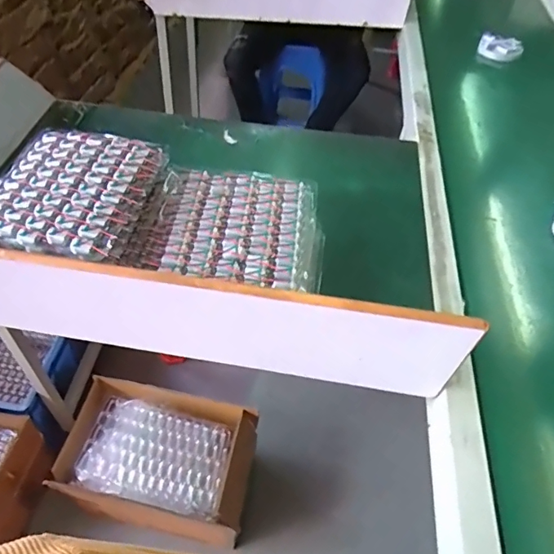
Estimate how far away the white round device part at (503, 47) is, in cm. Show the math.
Edges: (478, 44), (522, 53)
Actual size ≈ 11.8 cm
Size in pixels = √((522 - 478)² + (53 - 44)²) = 45 px
Focal length ≈ 460 px
Depth = focal length · actual size / size in pixels = 460 · 11.8 / 45 = 120.6 cm
